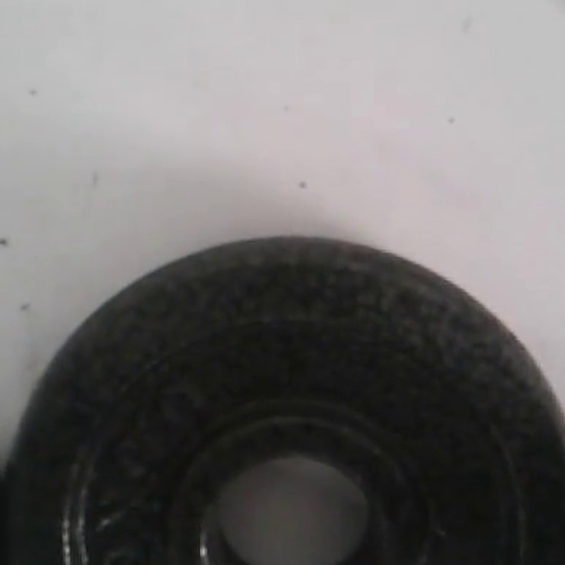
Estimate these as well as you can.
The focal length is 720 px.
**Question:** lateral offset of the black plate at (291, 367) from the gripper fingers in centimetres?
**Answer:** Left by 0.1 cm

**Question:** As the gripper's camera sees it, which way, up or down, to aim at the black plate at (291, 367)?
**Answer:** Up

